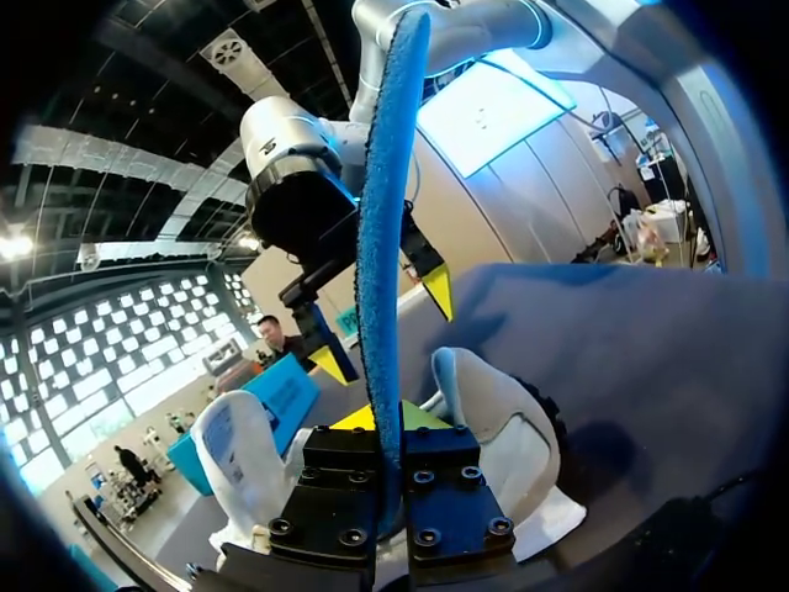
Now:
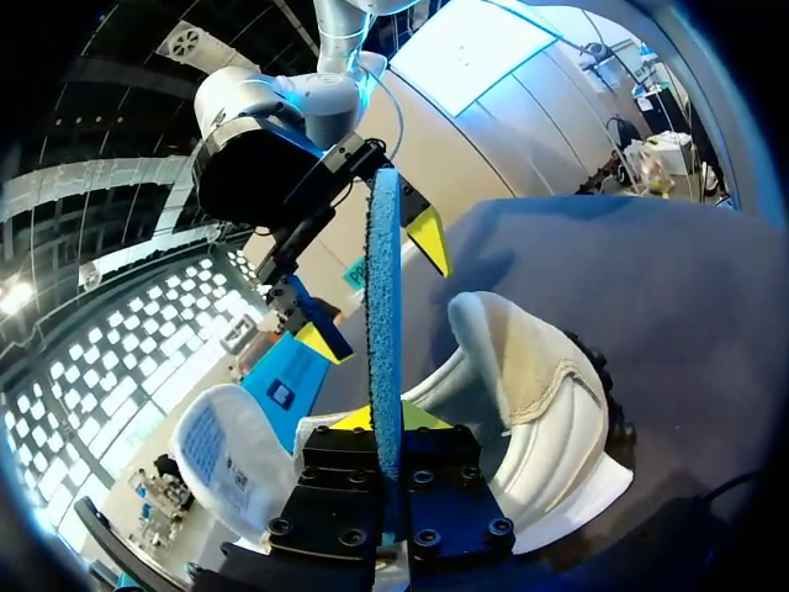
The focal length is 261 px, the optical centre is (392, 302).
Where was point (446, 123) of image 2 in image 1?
[457, 184]
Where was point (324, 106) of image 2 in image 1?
[357, 156]
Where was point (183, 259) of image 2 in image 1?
[180, 269]
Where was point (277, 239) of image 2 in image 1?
[305, 270]
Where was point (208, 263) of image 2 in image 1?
[204, 280]
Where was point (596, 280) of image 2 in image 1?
[577, 338]
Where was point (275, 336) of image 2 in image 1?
[259, 366]
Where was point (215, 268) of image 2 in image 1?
[209, 286]
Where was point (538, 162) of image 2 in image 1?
[538, 229]
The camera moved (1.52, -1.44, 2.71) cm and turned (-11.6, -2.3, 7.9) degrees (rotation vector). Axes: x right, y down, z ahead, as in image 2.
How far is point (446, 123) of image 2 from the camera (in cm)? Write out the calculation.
In image 1: (457, 184)
Lens distortion: too large to triangulate
Depth by eye ≈ 161.2 cm
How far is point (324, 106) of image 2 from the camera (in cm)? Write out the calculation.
In image 1: (357, 156)
Lens distortion: too large to triangulate
Depth by eye ≈ 23.4 cm
